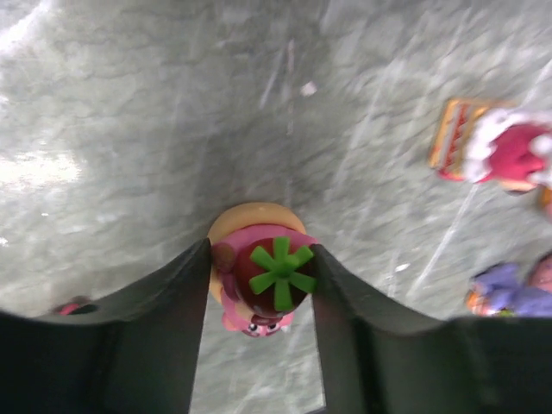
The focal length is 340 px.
camera range to the green star at column 273, row 273: 12.4 cm
farther from lens, the spot at pixel column 253, row 32 or the spot at pixel column 493, row 162: The spot at pixel column 493, row 162
the spot at pixel column 102, row 89 observed depth: 12.4 cm
distance camera to the spot at pixel column 109, row 193: 14.2 cm
the spot at pixel column 165, row 50 camera distance: 12.5 cm
